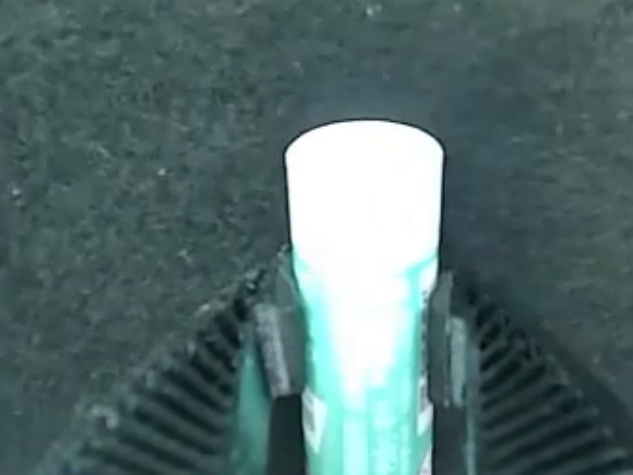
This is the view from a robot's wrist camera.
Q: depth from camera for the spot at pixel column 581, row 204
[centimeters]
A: About 13.9 centimeters
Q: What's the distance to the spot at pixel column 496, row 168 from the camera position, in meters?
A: About 0.138 meters
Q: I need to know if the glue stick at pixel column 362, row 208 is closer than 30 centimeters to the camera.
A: Yes
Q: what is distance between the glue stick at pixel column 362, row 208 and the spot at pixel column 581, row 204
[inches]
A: About 1.7 inches
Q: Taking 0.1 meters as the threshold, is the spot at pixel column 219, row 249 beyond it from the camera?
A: Yes
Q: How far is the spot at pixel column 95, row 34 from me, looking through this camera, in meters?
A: About 0.137 meters
